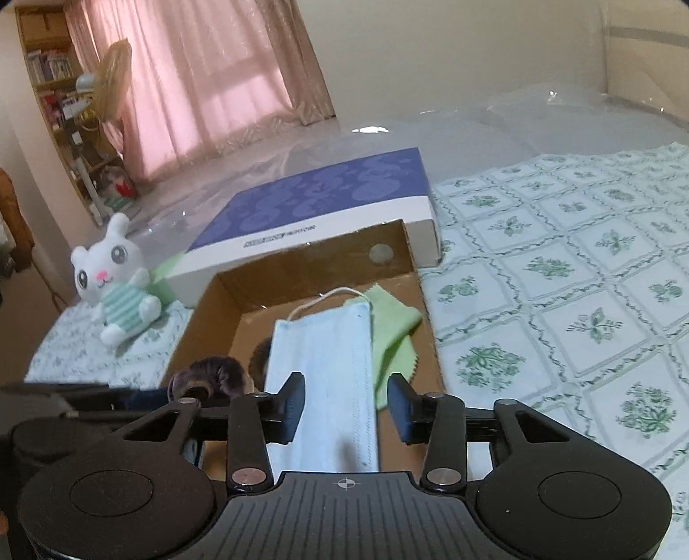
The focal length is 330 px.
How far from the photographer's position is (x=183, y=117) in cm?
165.9

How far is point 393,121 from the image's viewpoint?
0.989m

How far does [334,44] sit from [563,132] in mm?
771

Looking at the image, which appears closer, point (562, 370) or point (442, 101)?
point (562, 370)

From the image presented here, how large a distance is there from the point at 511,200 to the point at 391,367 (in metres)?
0.298

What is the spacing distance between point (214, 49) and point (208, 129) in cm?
50.1

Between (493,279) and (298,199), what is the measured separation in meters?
0.296

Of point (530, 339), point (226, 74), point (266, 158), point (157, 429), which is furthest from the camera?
point (226, 74)

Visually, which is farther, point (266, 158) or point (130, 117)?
point (130, 117)

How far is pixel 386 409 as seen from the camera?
0.228 meters

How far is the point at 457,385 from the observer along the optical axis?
22.4cm

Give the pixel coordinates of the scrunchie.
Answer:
(209, 376)

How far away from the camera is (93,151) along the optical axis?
4.808 ft

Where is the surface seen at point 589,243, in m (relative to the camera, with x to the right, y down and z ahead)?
(0.263, -0.044, 0.287)

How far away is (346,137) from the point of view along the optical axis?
3.176 ft

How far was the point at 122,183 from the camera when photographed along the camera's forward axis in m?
1.710

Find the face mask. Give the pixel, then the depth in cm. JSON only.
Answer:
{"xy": [329, 363], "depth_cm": 26.1}

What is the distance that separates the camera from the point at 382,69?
3.184 ft

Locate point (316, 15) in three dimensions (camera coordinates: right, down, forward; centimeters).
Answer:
(-9.2, -89.3, 85.4)
